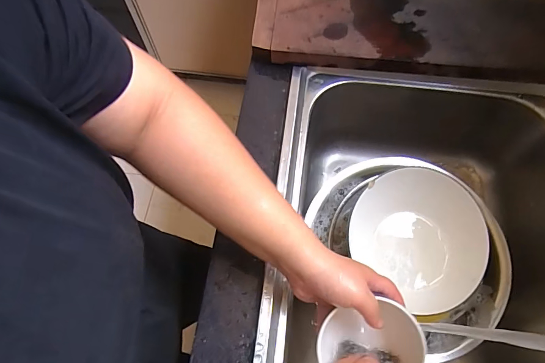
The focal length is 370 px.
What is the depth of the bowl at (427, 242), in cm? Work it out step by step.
Edges: (416, 166), (416, 317)
Actual size ≈ 21.1 cm
Apparent size = 317 - 166 = 151 px
Depth = focal length · actual size / apparent size = 370 · 21.1 / 151 = 51.7 cm
